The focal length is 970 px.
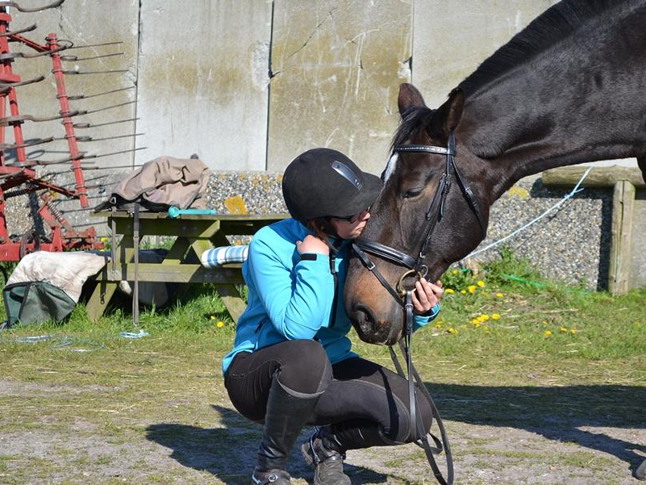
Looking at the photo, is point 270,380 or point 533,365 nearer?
point 270,380

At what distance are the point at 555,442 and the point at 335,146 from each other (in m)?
5.47

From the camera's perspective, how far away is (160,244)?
8.87 m

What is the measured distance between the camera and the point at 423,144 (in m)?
3.47

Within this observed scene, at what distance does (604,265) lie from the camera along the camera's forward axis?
27.7 ft

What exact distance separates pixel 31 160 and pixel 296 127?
257 centimetres

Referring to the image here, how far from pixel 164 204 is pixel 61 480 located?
4.32m

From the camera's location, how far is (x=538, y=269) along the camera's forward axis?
28.3 ft

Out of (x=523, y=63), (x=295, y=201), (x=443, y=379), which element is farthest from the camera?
(x=443, y=379)

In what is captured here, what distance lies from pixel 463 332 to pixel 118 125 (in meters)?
4.36

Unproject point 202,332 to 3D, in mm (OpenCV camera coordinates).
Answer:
(-906, 675, 7322)

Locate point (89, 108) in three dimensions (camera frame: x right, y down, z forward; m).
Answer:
(-2.36, -1.35, 9.81)

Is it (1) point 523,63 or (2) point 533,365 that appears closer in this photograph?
(1) point 523,63

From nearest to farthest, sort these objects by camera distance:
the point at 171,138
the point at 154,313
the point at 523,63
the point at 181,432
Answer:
the point at 523,63
the point at 181,432
the point at 154,313
the point at 171,138

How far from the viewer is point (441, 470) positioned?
378 centimetres

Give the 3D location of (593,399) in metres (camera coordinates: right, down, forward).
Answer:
(1.48, 0.86, 5.27)

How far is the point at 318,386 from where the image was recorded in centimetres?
319

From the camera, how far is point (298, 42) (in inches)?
369

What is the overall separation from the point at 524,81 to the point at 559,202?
502 centimetres

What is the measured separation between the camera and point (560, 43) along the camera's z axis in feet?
12.2

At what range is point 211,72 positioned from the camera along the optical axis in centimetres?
956

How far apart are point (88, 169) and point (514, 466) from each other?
6556 mm

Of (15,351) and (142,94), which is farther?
(142,94)
